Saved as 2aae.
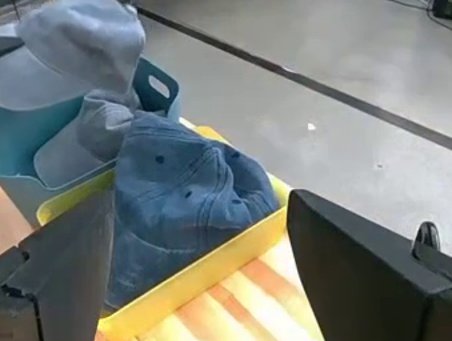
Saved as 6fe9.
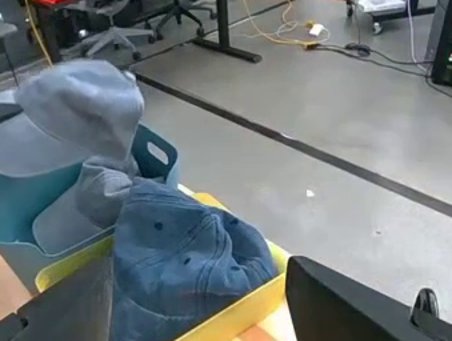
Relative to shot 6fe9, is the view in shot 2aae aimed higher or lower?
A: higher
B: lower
B
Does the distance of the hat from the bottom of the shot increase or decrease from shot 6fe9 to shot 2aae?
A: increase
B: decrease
A
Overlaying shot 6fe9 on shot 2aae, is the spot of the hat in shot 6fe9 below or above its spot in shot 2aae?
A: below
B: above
A
